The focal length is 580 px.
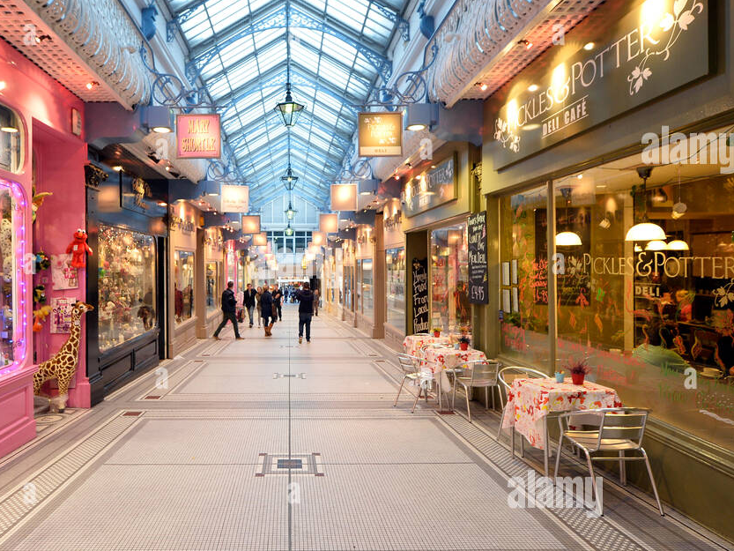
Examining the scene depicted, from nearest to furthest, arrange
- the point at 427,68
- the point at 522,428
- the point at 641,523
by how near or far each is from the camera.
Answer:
the point at 641,523
the point at 522,428
the point at 427,68

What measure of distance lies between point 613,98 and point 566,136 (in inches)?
27.4

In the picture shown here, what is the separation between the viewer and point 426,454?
17.6ft

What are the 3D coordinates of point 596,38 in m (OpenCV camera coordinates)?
(1.83, -1.91, 5.08)

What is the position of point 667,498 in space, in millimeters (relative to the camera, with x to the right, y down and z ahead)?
(2122, 1606, 4351)

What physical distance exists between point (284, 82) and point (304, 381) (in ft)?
33.4

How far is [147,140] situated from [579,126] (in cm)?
571

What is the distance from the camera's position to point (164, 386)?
8.51 m

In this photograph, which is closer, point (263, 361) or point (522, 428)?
point (522, 428)

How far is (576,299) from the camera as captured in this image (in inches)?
232

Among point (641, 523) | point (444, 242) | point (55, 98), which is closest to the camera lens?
point (641, 523)

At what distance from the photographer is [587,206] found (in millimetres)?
5685

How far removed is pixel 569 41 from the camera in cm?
550

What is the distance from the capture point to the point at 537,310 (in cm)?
653

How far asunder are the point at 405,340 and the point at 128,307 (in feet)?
15.0

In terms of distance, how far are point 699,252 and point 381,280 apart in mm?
11909

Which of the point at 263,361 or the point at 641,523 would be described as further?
the point at 263,361

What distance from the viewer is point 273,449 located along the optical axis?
17.6 ft

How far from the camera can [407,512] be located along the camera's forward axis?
13.2 feet

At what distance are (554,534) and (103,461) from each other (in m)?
3.70

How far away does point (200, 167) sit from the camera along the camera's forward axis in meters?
11.4

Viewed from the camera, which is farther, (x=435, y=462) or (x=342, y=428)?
(x=342, y=428)

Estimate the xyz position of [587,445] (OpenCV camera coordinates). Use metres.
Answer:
(1.56, 1.23, 4.32)
